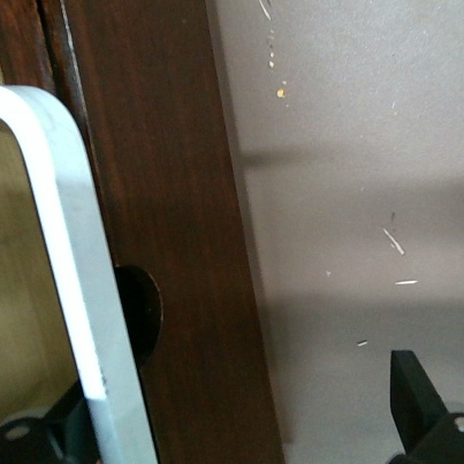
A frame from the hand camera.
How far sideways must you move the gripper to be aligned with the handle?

0.050 m left.

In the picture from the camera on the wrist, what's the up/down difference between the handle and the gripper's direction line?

0.083 m up.

